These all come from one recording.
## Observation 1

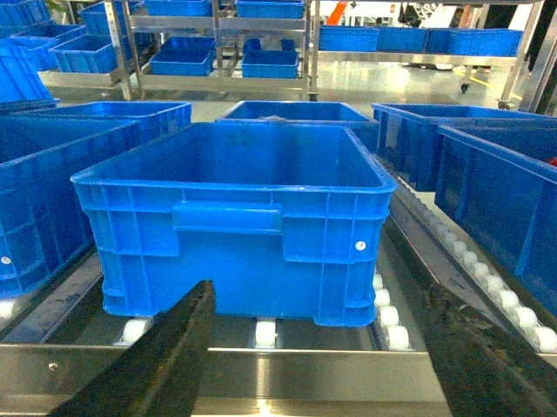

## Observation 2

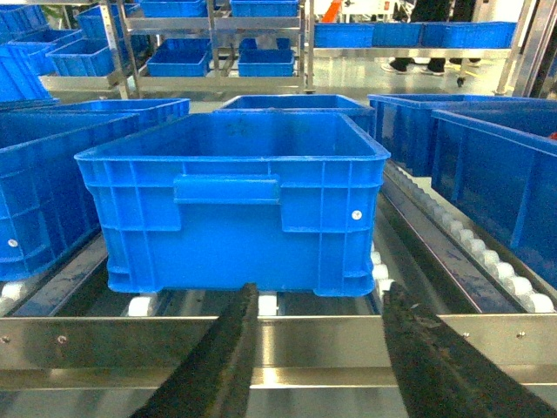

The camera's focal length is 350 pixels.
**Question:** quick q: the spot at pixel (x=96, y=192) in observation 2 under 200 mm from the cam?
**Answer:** Nope

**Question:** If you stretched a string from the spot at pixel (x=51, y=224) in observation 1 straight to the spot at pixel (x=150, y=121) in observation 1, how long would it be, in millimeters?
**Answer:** 410 mm or so.

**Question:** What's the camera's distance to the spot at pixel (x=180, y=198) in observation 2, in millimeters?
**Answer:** Roughly 335 mm from the viewpoint.

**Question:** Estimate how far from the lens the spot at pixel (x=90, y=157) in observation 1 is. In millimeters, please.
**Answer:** It's 547 mm away.

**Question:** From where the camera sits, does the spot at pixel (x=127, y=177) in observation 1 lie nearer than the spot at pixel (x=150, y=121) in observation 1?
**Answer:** Yep

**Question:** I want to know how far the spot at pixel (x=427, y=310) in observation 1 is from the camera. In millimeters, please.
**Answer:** That's 96 mm.

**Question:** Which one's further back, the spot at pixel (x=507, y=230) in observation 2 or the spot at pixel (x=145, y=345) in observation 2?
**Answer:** It would be the spot at pixel (x=507, y=230) in observation 2.

